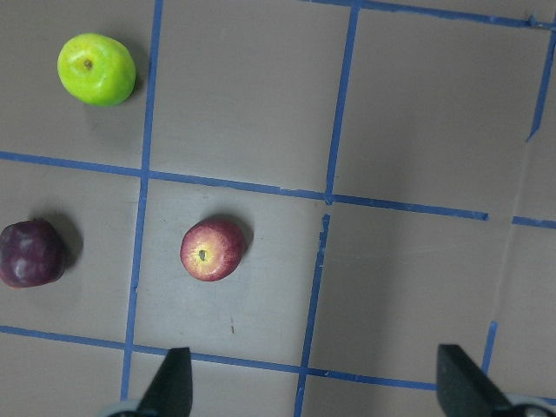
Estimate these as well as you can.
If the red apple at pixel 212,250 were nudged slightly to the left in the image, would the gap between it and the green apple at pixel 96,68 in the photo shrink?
yes
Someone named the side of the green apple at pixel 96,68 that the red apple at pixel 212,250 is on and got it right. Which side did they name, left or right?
right
